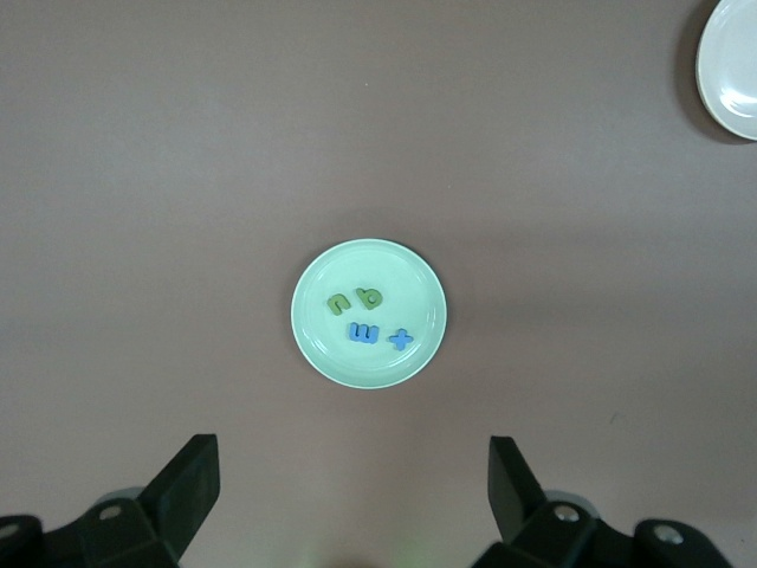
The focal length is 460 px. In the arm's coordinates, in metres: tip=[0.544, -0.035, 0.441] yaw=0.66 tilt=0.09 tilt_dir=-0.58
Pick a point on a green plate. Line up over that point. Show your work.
Green plate: pixel (369, 307)
Going straight down, the gripper lands at: (364, 279)
Offset right in the image ≈ 0.005 m
Offset up in the image ≈ -0.036 m
Image right, in the arm's axes = (cos(yaw), sin(yaw)) = (cos(0.66), sin(0.66)) = (0.790, 0.613)
Image up, in the arm's axes = (-sin(yaw), cos(yaw)) = (-0.613, 0.790)
Move = offset right * image right + offset up * image up = 0.005 * (0.790, 0.613) + (-0.036) * (-0.613, 0.790) = (0.026, -0.025) m
Goal = tip + move = (0.544, -0.035) + (0.026, -0.025) = (0.570, -0.060) m
Distance to move = sqrt(0.026^2 + (-0.025)^2) = 0.036 m
Lined up already (within 0.02 m)? 0.036 >= 0.02, so no
